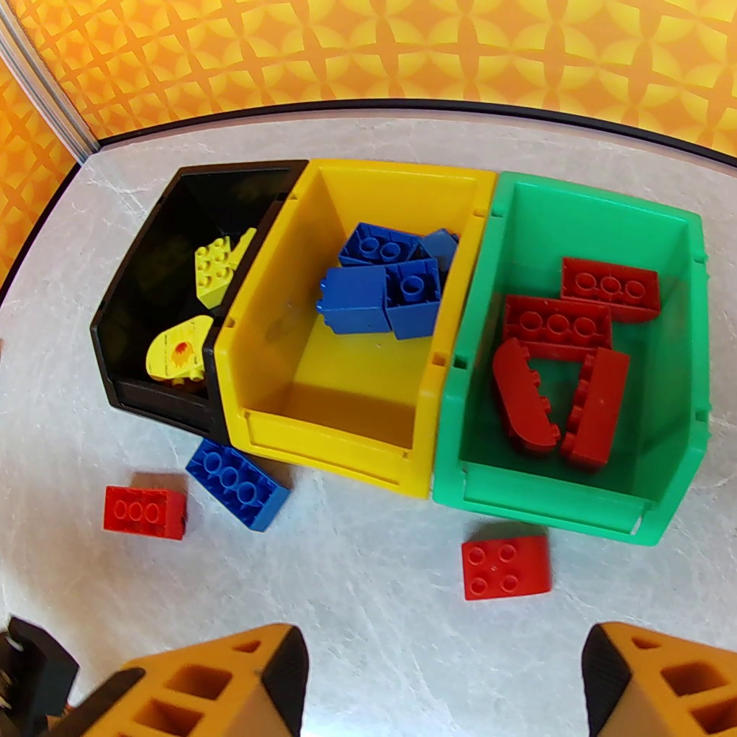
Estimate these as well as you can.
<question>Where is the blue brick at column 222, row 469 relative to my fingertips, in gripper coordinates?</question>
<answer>13.0 centimetres to the left; 8.1 centimetres down; 16.4 centimetres forward</answer>
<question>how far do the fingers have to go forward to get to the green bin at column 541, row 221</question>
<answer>approximately 22.7 centimetres</answer>
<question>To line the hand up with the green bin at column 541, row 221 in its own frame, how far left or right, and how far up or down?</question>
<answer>6.3 centimetres to the right; 5.2 centimetres up</answer>
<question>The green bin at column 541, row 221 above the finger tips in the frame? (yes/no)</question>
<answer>yes</answer>
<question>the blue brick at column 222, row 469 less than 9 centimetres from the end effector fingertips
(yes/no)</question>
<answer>no</answer>
